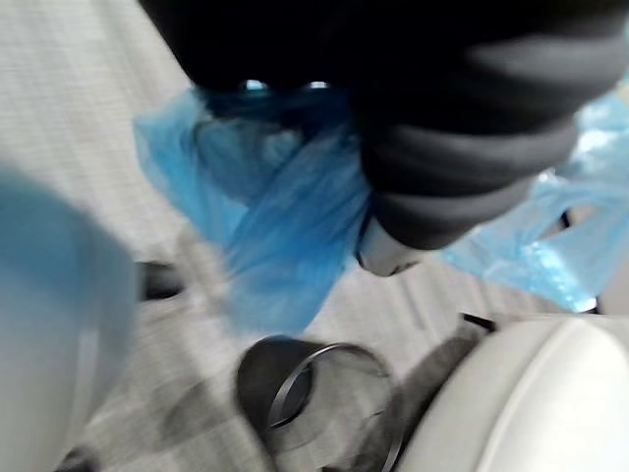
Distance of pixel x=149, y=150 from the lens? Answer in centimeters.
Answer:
about 12.1 cm
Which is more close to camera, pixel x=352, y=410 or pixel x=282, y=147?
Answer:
pixel x=282, y=147
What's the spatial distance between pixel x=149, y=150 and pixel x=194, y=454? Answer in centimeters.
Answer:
about 59.2 cm
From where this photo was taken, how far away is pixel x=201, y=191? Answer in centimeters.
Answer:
about 11.7 cm
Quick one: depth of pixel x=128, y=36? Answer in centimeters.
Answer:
about 52.7 cm
